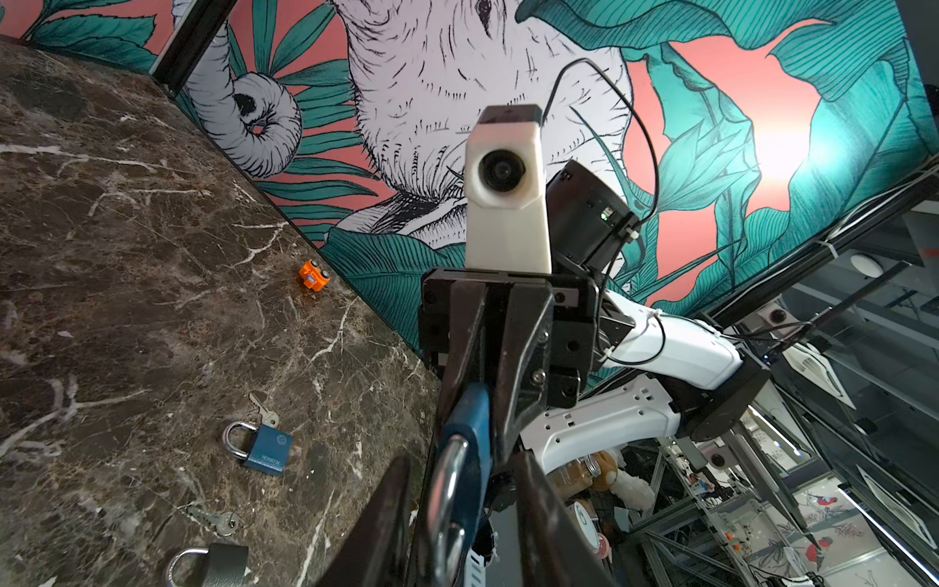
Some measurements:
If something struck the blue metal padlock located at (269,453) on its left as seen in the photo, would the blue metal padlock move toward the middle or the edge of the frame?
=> the middle
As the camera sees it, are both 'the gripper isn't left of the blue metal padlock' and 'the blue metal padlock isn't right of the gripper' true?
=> yes
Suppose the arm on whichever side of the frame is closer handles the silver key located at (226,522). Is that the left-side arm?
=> yes
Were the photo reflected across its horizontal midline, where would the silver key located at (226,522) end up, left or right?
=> left
